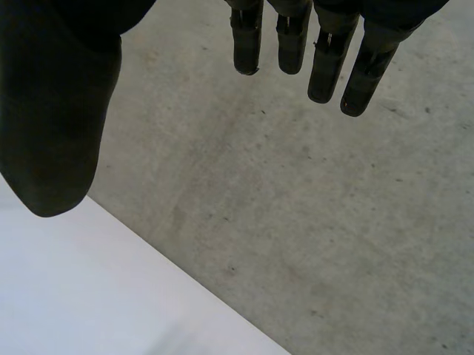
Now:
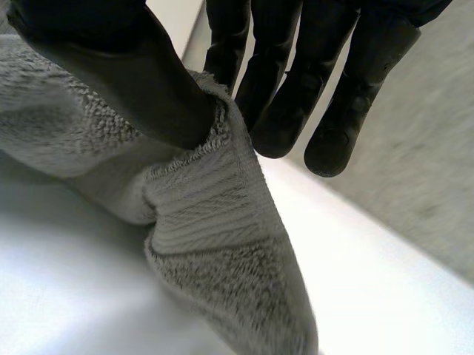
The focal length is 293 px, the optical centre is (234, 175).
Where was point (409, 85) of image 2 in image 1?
[219, 168]
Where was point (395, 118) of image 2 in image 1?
[209, 194]
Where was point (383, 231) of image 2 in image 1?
[198, 290]
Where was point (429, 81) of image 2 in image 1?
[232, 168]
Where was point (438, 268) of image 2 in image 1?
[236, 318]
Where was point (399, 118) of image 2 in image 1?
[212, 194]
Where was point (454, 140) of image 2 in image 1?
[247, 215]
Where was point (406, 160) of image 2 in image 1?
[216, 229]
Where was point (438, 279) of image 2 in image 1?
[233, 329]
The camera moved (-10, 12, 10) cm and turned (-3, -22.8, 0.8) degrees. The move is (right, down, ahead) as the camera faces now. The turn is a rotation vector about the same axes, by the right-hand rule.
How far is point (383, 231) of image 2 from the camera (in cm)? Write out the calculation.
Same point in image 1: (198, 290)
Lens distortion: small
With the camera's turn undone = (198, 290) rotated by (3, 22.8, -0.8) degrees = (318, 276)
Shift in x = 318 − 383 = -65 px
Pixels from centre = 318 − 234 = 84 px
Depth = (focal length × move right − pixels from centre × move ahead) / shift = (293 × (-10) − 84 × 10) / (-65) = (-2930 − 840) / (-65) = -3770 / (-65) = 58.0 cm
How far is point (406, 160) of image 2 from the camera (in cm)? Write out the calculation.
Same point in image 1: (216, 229)
Lens distortion: small
With the camera's turn undone = (216, 229) rotated by (3, 22.8, -0.8) degrees = (337, 215)
Shift in x = 337 − 406 = -69 px
Pixels from centre = 337 − 234 = 103 px
Depth = (focal length × move right − pixels from centre × move ahead) / shift = (293 × (-10) − 103 × 10) / (-69) = (-2930 − 1030) / (-69) = -3960 / (-69) = 57.4 cm
